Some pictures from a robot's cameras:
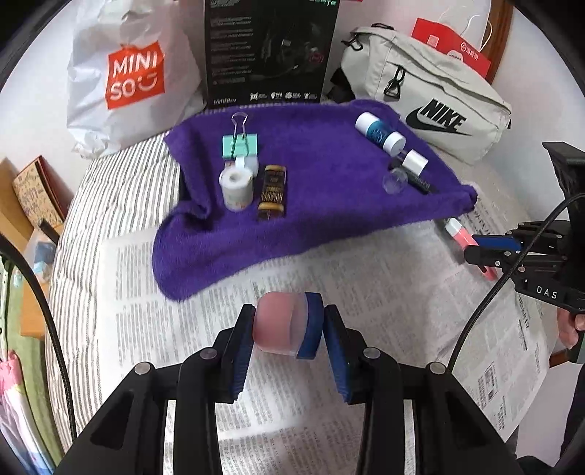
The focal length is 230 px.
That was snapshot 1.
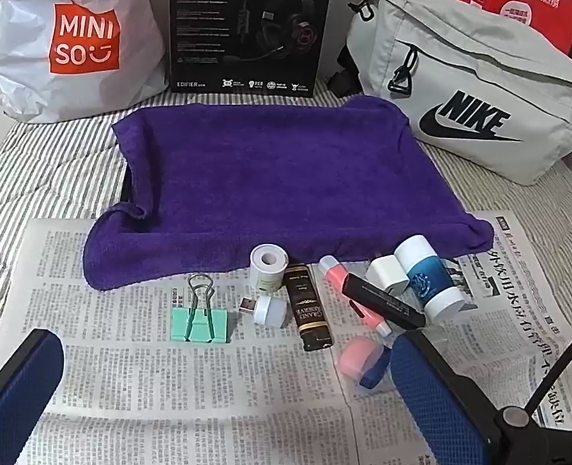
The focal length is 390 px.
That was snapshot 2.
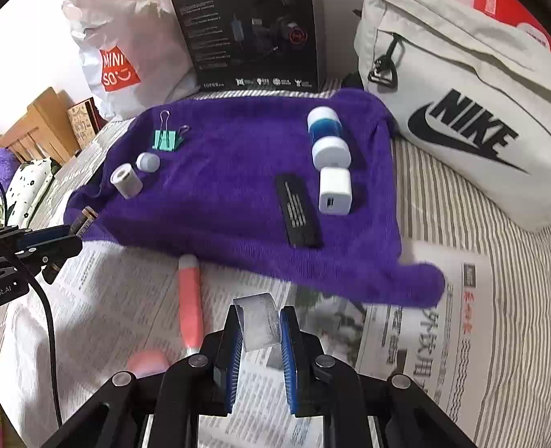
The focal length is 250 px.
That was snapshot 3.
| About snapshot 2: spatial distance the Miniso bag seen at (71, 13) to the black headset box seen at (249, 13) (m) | 0.225 |
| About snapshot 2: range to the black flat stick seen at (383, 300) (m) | 0.307 |
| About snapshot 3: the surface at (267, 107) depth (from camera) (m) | 0.286 |
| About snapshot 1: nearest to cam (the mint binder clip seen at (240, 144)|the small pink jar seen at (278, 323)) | small pink jar |
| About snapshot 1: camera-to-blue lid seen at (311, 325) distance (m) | 0.101 |
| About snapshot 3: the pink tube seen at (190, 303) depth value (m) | 0.170 |
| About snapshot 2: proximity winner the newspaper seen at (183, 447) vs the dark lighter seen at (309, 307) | newspaper |
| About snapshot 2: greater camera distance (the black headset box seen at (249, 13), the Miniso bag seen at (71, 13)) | black headset box |
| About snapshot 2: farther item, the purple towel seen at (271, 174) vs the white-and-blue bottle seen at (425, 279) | purple towel |
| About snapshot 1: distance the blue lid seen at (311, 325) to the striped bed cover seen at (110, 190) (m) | 0.295 |
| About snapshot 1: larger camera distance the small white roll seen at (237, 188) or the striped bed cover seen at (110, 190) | striped bed cover |
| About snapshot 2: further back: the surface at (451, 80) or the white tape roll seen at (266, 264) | surface at (451, 80) |
